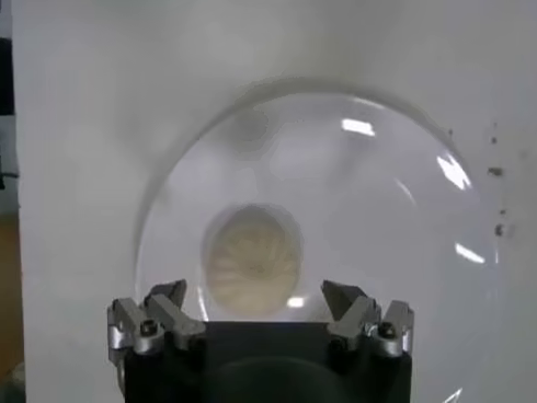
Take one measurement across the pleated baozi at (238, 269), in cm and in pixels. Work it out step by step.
Physical span ≈ 8.4 cm
Edge pixels: (205, 269), (298, 269)
Span in the image = 298 - 205 = 93 px
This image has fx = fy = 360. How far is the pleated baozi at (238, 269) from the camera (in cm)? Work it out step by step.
Depth = focal length * physical span / span in the image = 360 * 8.4 / 93 = 32.5 cm
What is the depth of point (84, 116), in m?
0.319
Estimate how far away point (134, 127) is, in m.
0.321
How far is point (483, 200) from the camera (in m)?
0.339
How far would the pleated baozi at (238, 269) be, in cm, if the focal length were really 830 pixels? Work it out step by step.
Depth = focal length * physical span / span in the image = 830 * 8.4 / 93 = 75.0 cm
